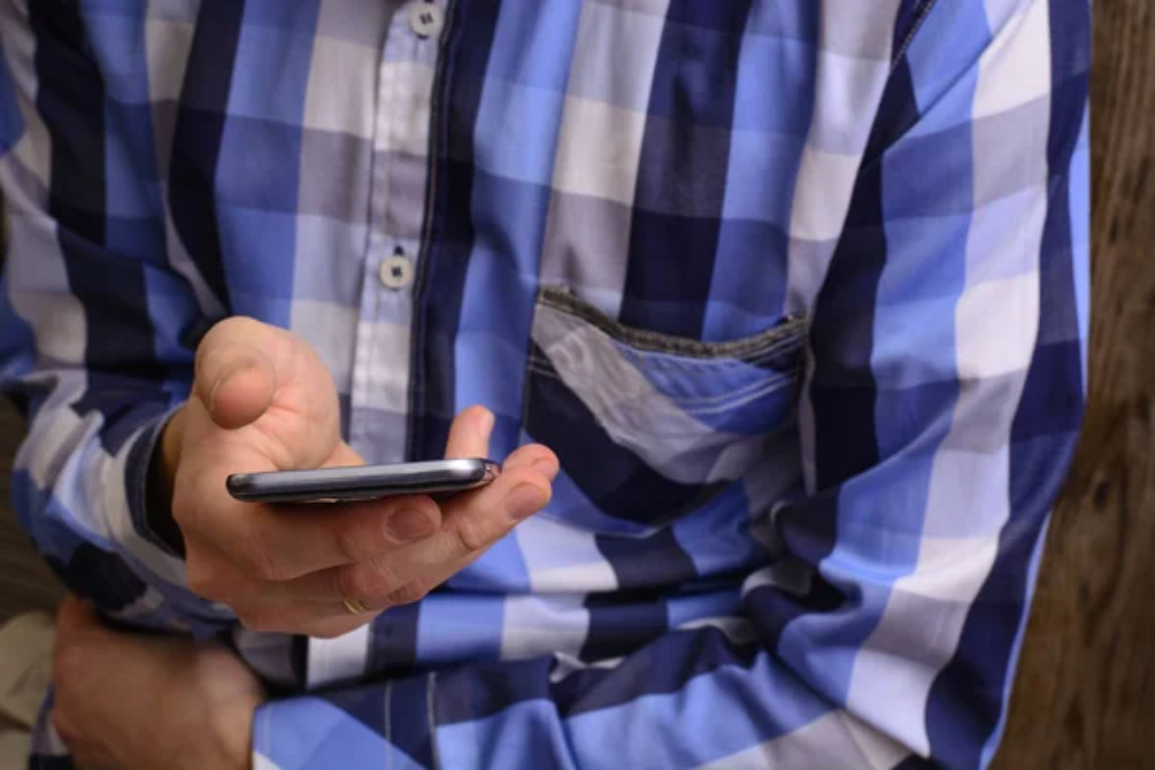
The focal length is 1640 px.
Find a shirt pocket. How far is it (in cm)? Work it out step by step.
Location: (649, 412)
Opposite edges: (522, 422), (795, 401)
Size in the image = √((795 - 522)² + (422 - 401)²) = 274 px
Actual size ≈ 14.8 cm
Distance from the camera = focal length · actual size / size in the image = 1640 · 14.8 / 274 = 88.6 cm
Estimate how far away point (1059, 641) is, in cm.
110.3
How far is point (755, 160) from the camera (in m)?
0.83
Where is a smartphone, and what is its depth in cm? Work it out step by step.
Location: (362, 482)
Opposite edges: (230, 489), (499, 472)
Size in the image = √((499 - 230)² + (489 - 472)²) = 270 px
Actual size ≈ 9.7 cm
Distance from the camera = focal length · actual size / size in the image = 1640 · 9.7 / 270 = 58.9 cm
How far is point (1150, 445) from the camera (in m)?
1.05
